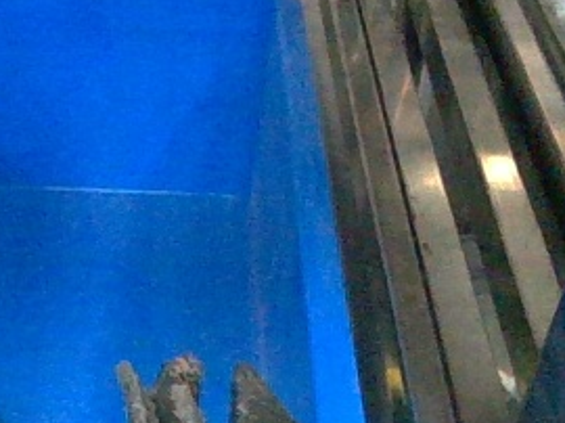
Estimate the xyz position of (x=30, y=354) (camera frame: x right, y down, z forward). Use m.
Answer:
(-0.154, 0.088, 0.495)

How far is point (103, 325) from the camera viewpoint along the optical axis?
1.698 ft

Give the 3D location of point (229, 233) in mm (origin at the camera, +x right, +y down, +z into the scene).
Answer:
(-39, 15, 591)

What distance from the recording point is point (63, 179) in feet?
1.940

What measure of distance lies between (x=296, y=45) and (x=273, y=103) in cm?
4.0

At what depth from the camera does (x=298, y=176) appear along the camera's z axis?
41.7 centimetres

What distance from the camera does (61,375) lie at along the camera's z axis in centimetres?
48.6

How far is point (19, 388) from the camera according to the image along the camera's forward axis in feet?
1.559

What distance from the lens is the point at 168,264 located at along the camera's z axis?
0.560 metres

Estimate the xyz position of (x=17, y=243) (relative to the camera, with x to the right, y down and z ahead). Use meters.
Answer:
(-0.182, 0.023, 0.556)

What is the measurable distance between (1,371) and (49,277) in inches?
3.13

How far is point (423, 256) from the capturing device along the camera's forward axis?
0.575 metres

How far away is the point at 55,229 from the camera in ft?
1.872

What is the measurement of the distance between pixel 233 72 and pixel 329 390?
0.968 ft

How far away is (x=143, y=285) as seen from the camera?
54.4cm
